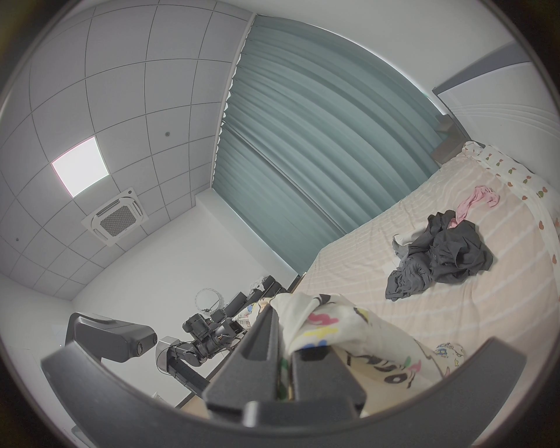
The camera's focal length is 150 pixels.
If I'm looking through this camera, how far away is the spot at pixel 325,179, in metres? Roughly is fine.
Maybe 1.72 metres.
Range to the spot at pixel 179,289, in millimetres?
2445 millimetres, roughly.
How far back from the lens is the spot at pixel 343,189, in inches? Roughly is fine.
It's about 65 inches away.
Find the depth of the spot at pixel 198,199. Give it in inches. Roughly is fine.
That's 124 inches.
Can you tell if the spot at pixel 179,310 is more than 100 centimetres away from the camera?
yes
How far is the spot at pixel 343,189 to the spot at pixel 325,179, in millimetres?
approx 248 millimetres
